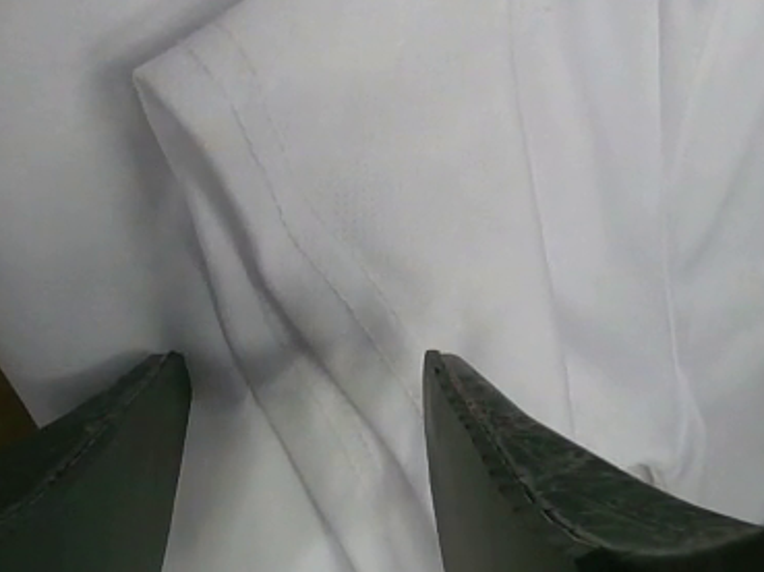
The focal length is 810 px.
> Hey, is the white cloth near <299, 117> within 2.8 centimetres of your fingertips right now? Yes or no?
No
